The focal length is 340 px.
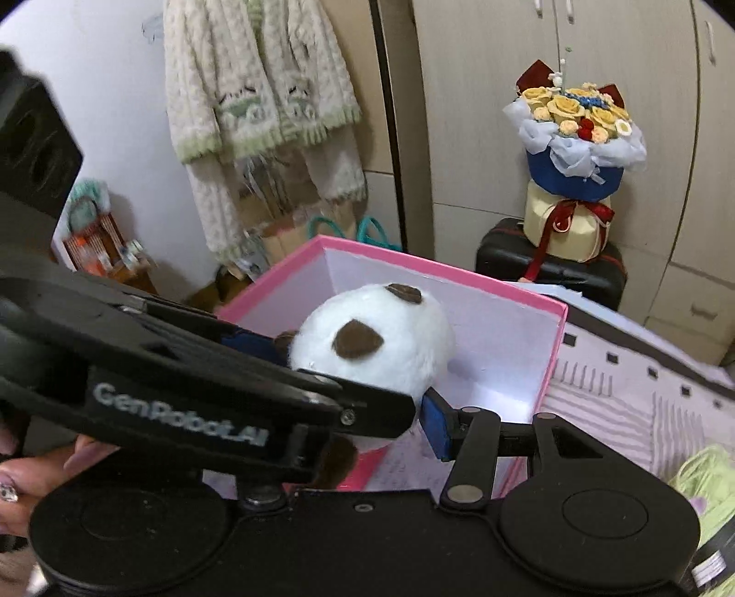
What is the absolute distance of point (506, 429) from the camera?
92 millimetres

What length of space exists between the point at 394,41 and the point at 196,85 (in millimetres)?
550

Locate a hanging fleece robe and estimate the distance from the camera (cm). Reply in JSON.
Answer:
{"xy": [257, 115], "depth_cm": 74.3}

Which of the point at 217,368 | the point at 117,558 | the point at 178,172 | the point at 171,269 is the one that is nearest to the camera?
the point at 117,558

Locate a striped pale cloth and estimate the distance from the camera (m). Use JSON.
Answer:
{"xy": [634, 403], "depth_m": 0.235}

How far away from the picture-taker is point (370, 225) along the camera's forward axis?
1.082 m

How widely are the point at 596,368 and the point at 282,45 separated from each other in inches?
40.08

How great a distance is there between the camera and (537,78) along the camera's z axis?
0.461 m

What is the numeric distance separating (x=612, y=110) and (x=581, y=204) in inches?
7.88

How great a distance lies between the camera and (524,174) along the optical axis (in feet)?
2.405

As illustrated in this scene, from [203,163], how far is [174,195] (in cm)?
62.2

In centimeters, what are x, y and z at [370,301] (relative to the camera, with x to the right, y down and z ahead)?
(0.3, -0.6, 13.0)

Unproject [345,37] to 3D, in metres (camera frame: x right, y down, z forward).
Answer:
(-0.053, -0.873, 0.793)

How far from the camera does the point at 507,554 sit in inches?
1.55

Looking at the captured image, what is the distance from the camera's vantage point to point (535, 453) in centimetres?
7.3

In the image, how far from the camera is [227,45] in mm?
607

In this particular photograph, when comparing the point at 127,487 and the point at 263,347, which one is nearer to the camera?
the point at 127,487

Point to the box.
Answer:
[555,330]

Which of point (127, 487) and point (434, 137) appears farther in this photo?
point (434, 137)

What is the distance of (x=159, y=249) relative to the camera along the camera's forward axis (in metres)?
1.281
